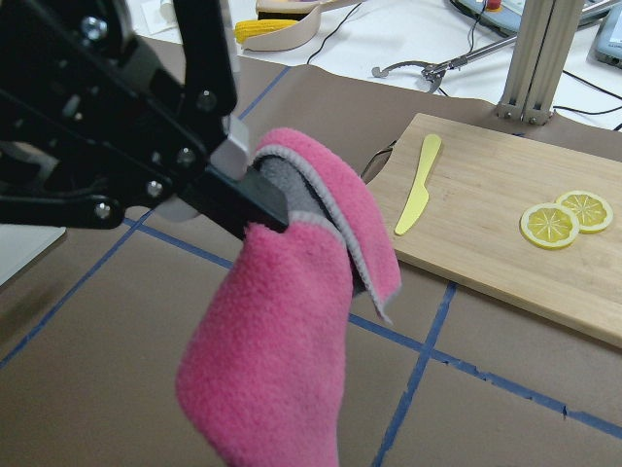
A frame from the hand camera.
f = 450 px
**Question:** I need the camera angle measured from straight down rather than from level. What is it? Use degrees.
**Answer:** 40

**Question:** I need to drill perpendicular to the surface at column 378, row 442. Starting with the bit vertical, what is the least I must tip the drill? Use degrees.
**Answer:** 0

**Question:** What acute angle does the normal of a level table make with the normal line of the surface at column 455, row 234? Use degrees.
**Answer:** 0

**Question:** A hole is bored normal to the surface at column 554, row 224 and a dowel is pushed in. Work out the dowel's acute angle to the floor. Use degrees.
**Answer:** 84

